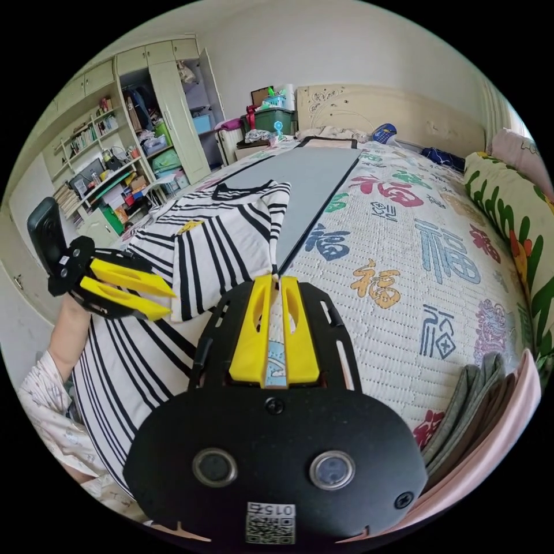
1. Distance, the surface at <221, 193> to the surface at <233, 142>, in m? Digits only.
2.661
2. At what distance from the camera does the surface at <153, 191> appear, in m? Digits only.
2.200
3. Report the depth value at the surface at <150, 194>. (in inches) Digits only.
82.0
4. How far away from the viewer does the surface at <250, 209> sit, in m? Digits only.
0.462
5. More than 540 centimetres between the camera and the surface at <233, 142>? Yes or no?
No
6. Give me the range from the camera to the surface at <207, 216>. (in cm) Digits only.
49.7
